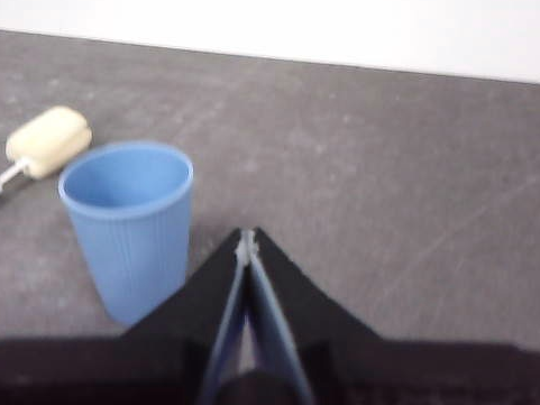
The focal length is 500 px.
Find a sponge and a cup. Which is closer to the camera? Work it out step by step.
Sponge: pixel (57, 134), depth ~ 50.3 cm
Cup: pixel (125, 192), depth ~ 36.2 cm
Compare the depths: 36.2 < 50.3
Answer: cup
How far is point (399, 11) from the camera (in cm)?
72.5
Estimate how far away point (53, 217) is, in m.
0.45
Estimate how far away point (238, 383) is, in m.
0.06
